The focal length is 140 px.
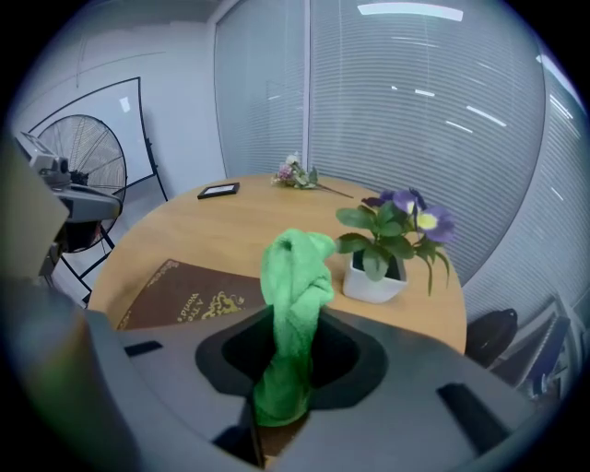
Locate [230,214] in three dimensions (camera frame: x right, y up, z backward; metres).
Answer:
(-0.182, 0.061, -0.361)

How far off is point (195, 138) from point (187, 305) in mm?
1604

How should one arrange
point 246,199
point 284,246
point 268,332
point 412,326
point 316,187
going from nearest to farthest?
point 268,332 → point 284,246 → point 412,326 → point 246,199 → point 316,187

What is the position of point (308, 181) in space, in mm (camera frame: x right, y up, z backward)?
(44, 213, -515)

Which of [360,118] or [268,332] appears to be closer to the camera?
[268,332]

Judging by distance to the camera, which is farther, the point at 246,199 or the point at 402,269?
the point at 246,199

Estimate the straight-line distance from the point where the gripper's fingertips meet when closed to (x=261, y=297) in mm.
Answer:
41

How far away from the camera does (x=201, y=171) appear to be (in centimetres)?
119.0

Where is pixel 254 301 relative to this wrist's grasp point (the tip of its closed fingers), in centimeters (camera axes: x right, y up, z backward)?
(-3.5, -1.3, -2.2)

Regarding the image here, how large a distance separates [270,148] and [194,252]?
0.866 meters

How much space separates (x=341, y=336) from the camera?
61mm

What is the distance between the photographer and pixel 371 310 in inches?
6.45

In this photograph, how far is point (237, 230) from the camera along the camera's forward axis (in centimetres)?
30.4

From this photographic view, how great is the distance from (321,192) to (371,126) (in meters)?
0.393

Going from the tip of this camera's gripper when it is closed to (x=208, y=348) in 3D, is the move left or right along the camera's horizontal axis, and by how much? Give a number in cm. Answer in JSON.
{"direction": "left", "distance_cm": 3.0}

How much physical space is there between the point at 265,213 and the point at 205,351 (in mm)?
344

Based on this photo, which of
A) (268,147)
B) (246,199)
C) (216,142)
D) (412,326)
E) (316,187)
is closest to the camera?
(412,326)

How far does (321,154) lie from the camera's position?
2.224ft

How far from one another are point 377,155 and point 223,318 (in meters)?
0.728

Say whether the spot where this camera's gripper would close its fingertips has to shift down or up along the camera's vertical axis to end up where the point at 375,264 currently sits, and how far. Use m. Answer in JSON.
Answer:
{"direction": "up", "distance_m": 0.028}

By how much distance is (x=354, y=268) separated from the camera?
5.52 inches

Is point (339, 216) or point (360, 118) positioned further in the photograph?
point (360, 118)

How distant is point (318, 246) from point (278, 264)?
3.6cm

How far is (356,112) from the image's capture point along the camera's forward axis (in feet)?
1.554

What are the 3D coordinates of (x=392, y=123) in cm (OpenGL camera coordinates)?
(39.3, 46.5, -41.4)

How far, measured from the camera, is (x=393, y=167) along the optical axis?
0.502 m

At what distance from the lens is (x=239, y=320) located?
0.074 m
